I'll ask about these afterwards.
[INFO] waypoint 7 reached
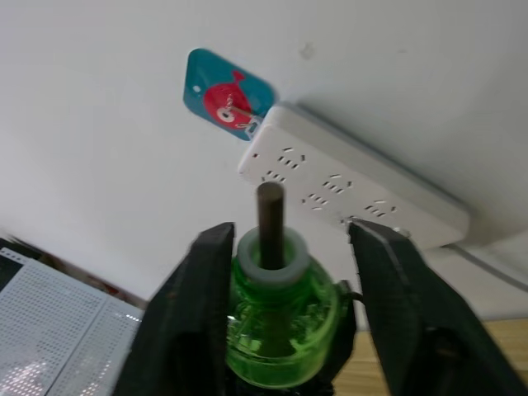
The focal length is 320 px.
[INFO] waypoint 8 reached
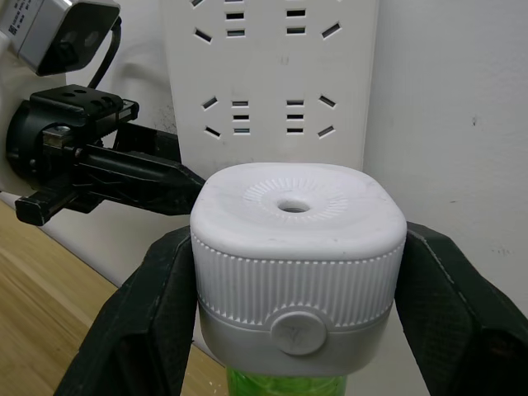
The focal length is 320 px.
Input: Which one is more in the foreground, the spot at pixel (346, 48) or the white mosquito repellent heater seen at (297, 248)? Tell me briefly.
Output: That would be the white mosquito repellent heater seen at (297, 248).
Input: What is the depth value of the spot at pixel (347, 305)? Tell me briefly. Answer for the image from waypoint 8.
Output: The depth is 73 millimeters.
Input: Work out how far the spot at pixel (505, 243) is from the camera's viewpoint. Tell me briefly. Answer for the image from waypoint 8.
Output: 157 millimeters.
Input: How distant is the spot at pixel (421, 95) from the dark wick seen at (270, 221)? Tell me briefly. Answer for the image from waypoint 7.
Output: It's about 169 millimeters.
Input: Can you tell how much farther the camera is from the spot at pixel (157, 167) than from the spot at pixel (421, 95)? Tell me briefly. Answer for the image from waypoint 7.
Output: Roughly 203 millimeters farther from the camera.
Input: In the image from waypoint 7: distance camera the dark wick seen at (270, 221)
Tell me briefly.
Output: Looks like 82 millimeters.
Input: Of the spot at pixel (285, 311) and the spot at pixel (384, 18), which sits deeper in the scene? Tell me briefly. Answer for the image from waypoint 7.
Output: Probably the spot at pixel (384, 18).
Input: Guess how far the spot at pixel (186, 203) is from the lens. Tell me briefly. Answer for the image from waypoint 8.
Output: 148 millimeters, roughly.
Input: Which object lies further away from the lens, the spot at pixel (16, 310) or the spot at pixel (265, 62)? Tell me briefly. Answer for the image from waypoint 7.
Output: The spot at pixel (16, 310) is more distant.
